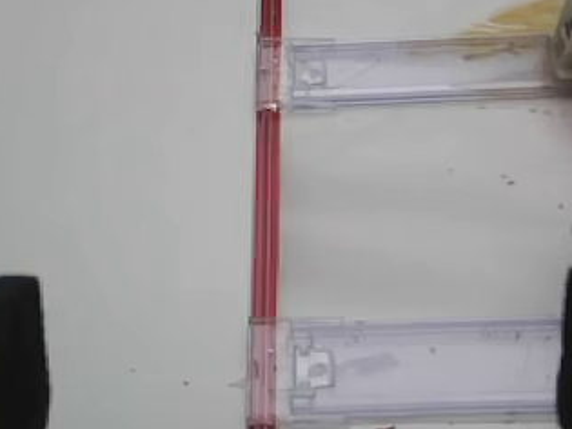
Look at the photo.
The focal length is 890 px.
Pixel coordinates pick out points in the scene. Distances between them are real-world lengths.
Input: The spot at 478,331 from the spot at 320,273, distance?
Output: 64 mm
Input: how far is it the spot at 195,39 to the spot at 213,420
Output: 179 mm
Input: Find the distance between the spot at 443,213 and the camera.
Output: 365 mm
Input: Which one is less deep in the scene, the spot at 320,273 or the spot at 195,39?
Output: The spot at 320,273
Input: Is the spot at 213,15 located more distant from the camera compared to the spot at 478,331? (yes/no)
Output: Yes
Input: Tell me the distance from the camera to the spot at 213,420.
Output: 334 mm
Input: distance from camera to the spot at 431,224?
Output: 362 mm
